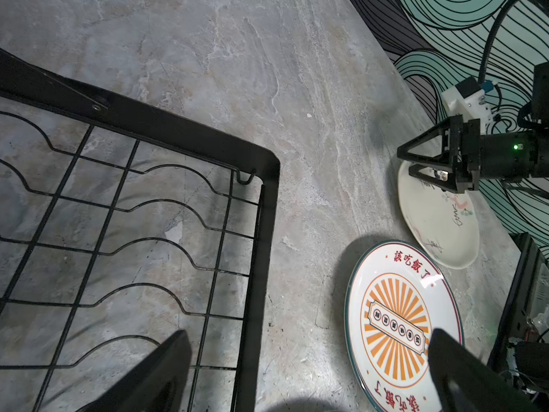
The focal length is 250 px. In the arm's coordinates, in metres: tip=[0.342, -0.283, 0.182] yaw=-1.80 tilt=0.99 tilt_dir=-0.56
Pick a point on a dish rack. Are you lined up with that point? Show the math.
Dish rack: at (54, 295)
Spot straight below the gripper: (230, 328)
Offset right in the picture ≈ -0.131 m
Offset up in the picture ≈ 0.022 m
Picture right, in the arm's axes = (cos(yaw), sin(yaw)) = (cos(-1.80), sin(-1.80)) = (-0.227, -0.974)
Picture up, in the arm's axes = (-sin(yaw), cos(yaw)) = (0.974, -0.227)
Move = offset right * picture right + offset up * picture up = -0.131 * (-0.227, -0.974) + 0.022 * (0.974, -0.227) = (0.051, 0.123) m
Goal = tip + move = (0.342, -0.283) + (0.051, 0.123) = (0.393, -0.160) m
Length of the move = sqrt(0.051^2 + 0.123^2) = 0.133 m
Lined up (within 0.02 m)? 0.133 >= 0.02, so no
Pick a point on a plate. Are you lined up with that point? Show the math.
Plate: at (437, 212)
Spot straight below the gripper: (230, 328)
Offset right in the picture ≈ 0.347 m
Offset up in the picture ≈ 0.172 m
Picture right, in the arm's axes = (cos(yaw), sin(yaw)) = (cos(-1.80), sin(-1.80)) = (-0.227, -0.974)
Picture up, in the arm's axes = (-sin(yaw), cos(yaw)) = (0.974, -0.227)
Move = offset right * picture right + offset up * picture up = 0.347 * (-0.227, -0.974) + 0.172 * (0.974, -0.227) = (0.089, -0.377) m
Goal = tip + move = (0.342, -0.283) + (0.089, -0.377) = (0.431, -0.660) m
Length of the move = sqrt(0.089^2 + (-0.377)^2) = 0.387 m
Lined up (within 0.02 m)? 0.387 >= 0.02, so no
